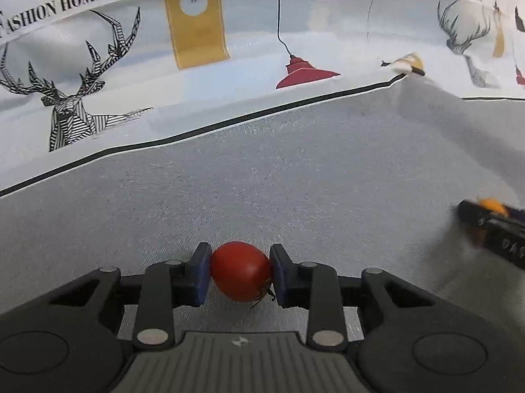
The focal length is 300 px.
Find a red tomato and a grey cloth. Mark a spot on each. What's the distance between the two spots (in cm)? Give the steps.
Red tomato: at (241, 269), depth ≈ 13.1 cm
Grey cloth: at (356, 182), depth ≈ 21.8 cm
Offset across the image ≈ 9.6 cm
Depth offset = 21.8 - 13.1 = 8.7 cm
Distance = √(offset across the image² + depth offset²) = √(9.6² + 8.7²) = 13.0 cm
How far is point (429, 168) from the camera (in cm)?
23.1
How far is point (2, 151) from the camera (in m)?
0.23
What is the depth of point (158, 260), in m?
0.18
